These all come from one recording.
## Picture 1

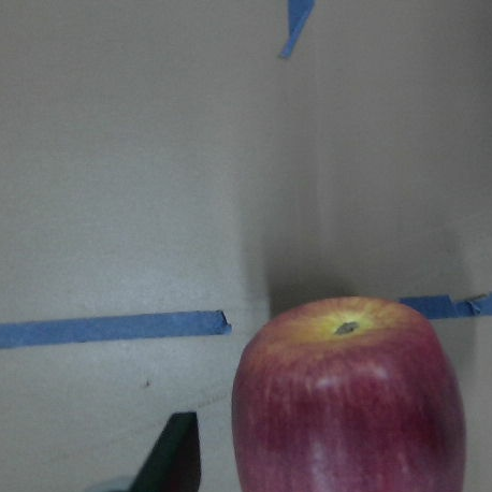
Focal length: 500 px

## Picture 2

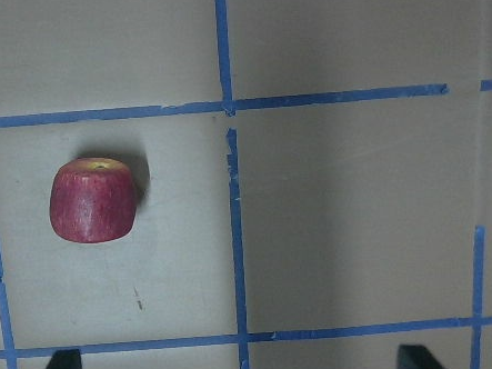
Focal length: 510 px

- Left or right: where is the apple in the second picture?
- Left.
